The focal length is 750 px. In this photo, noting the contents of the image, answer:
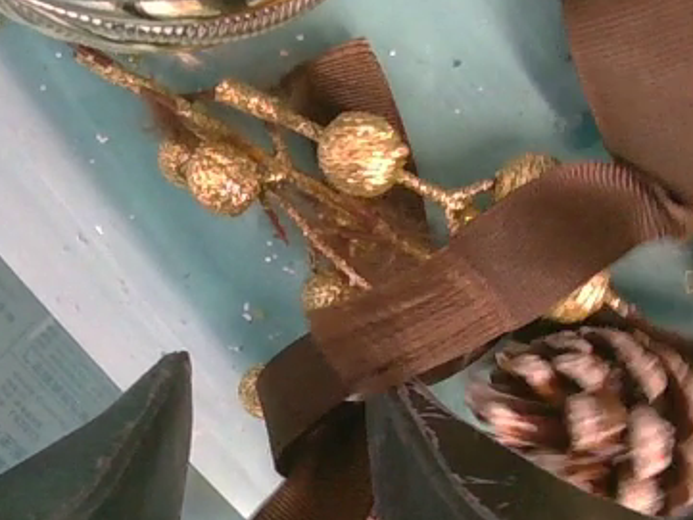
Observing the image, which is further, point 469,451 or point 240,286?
point 240,286

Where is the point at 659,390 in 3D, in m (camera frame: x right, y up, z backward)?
(0.050, -0.021, -0.123)

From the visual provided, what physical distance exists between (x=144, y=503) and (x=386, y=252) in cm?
6.3

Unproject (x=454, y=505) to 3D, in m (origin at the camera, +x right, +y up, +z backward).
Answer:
(0.011, -0.025, -0.075)

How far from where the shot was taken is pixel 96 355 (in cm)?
17.0

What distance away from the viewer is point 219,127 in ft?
0.468

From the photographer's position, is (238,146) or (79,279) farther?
(79,279)

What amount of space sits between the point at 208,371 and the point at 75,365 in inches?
1.36

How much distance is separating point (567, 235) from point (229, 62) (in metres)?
0.072

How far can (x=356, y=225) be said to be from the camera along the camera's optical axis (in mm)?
136

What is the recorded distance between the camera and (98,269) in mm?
168

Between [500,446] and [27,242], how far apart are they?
0.119 meters

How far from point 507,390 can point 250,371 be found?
0.067 meters

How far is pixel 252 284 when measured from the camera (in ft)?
0.550

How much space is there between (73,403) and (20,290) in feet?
0.085

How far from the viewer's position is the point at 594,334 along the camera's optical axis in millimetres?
128

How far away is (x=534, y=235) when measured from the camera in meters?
0.117

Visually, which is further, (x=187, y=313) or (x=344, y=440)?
(x=187, y=313)

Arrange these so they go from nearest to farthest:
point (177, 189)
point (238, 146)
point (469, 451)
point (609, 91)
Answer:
point (469, 451) < point (609, 91) < point (238, 146) < point (177, 189)

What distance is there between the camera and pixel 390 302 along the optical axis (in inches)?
4.55

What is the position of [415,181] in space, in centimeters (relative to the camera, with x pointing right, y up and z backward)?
(1.2, 1.4, -13.2)

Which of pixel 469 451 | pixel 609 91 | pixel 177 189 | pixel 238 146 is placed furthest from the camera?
pixel 177 189

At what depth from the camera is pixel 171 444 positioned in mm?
112
